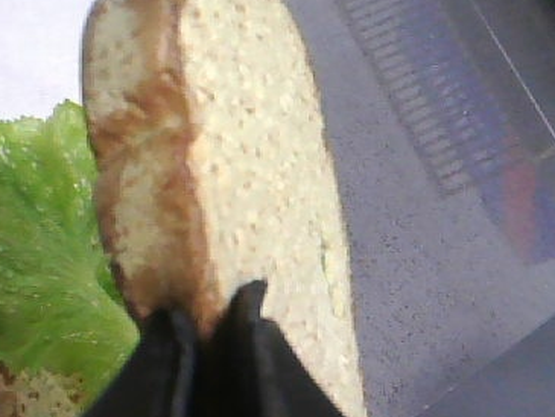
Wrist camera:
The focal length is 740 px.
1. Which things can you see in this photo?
I can see a slice of bread, some green lettuce, more bread in the bottom left corner, a dark gripper and a grey surface.
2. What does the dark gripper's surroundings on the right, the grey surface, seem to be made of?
The grey surface looks like it is made of smooth, hard plastic.
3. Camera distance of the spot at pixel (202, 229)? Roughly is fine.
4 inches
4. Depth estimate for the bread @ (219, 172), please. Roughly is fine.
5 inches
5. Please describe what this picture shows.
A dark gripper is holding a slice of bread above a grey surface, with green lettuce to the left.
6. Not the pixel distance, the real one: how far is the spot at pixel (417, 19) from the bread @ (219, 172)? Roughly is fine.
31 inches
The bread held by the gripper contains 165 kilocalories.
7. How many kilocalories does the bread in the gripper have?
165 kilocalories
